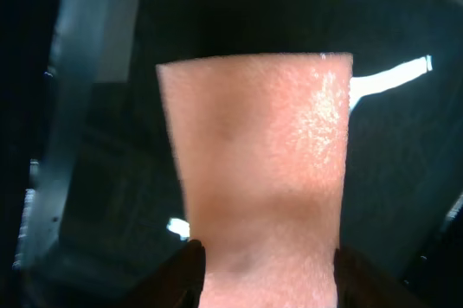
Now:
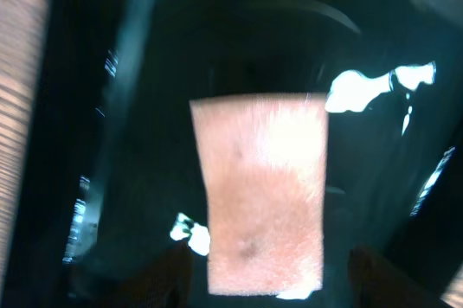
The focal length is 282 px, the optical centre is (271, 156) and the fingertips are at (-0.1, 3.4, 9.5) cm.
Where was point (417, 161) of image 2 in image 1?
[448, 164]
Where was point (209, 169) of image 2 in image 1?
[186, 155]
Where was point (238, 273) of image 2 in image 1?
[227, 293]
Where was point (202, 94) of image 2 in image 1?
[177, 58]
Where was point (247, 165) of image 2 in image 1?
[237, 151]
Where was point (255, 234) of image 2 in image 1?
[250, 243]
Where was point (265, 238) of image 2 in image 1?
[263, 249]
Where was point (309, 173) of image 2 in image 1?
[323, 163]
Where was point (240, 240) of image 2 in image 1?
[229, 252]
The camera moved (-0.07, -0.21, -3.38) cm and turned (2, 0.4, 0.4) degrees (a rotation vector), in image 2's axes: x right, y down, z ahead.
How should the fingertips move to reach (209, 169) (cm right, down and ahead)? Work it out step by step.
Match in image 1: (186, 155)
Lens distortion: small
With the camera's turn undone = (186, 155) rotated by (-2, -0.4, -0.4) degrees = (184, 165)
Disparity in x = 184 - 209 = -25 px
Pixels from centre = 184 - 271 = -87 px
Depth = (focal length * move right - pixels from centre * move ahead) / disparity = (282 * (-0.07) - (-87) * (-3.38)) / (-25) = (-19.74 - 294.06) / (-25) = -313.8 / (-25) = 12.6 cm
Right of the camera = (x - centre x) * depth / focal length = (209 - 271) * 12.6 / 282 = -2.8 cm
Down from the camera = (y - centre y) * depth / focal length = (169 - 156) * 12.6 / 282 = 0.6 cm
Offset = (right, down, depth) - fingertips = (-2.8, 0.6, 12.6) - (-0.1, 3.4, 9.5) = (-2.7, -2.8, 3.1) cm
Would the fingertips close on that exact spot? no
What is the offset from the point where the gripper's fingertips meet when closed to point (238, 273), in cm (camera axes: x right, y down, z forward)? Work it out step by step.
Match in image 1: (227, 293)
Lens distortion: small
With the camera's turn undone = (227, 293) rotated by (-2, -0.4, -0.4) degrees = (225, 306)
Disparity in y = 306 - 273 = 33 px
Pixels from centre = 306 - 156 = 150 px
Depth = (focal length * move down - pixels from centre * move ahead) / disparity = (282 * (-0.21) - 150 * (-3.38)) / 33 = (-59.22 - (-507)) / 33 = 447.78 / 33 = 13.6 cm
Right of the camera = (x - centre x) * depth / focal length = (238 - 271) * 13.6 / 282 = -1.6 cm
Down from the camera = (y - centre y) * depth / focal length = (273 - 156) * 13.6 / 282 = 5.6 cm
Offset = (right, down, depth) - fingertips = (-1.6, 5.6, 13.6) - (-0.1, 3.4, 9.5) = (-1.5, 2.2, 4.1) cm
Would the fingertips close on that exact spot? no
